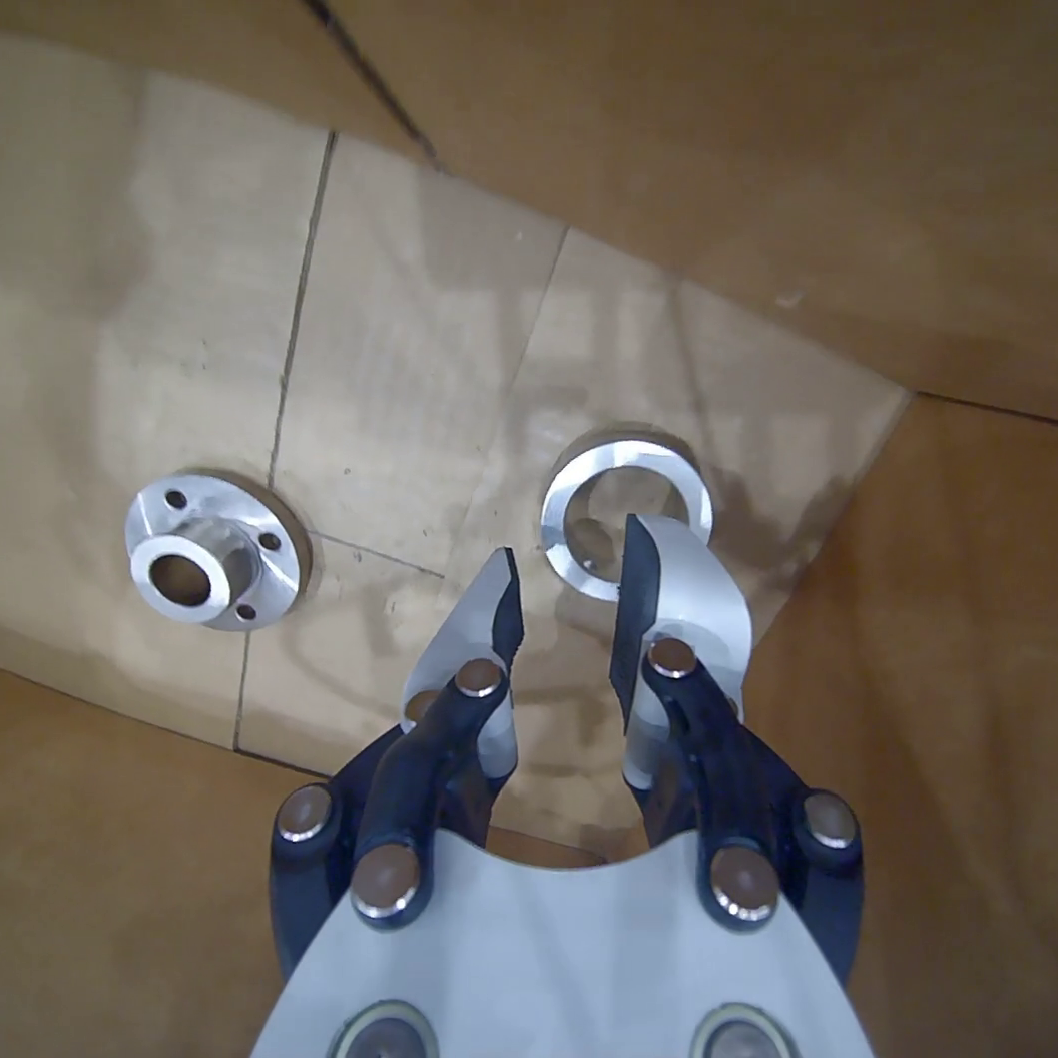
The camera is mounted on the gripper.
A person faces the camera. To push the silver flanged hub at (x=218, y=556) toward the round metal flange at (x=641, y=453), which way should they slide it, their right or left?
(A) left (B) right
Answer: (A) left
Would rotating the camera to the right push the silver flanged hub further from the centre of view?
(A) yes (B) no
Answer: (A) yes
